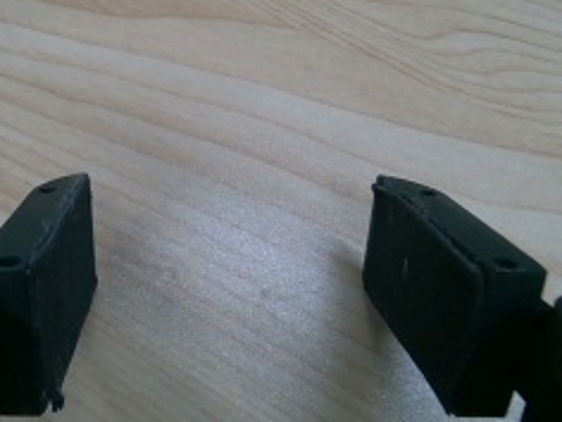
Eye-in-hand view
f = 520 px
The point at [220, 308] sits 10.3 cm from the camera.
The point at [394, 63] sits 14.2 cm from the camera.
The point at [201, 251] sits 10.9 cm from the camera.
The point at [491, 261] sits 6.6 cm from the camera.
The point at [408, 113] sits 13.5 cm from the camera.
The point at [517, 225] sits 12.4 cm from the camera.
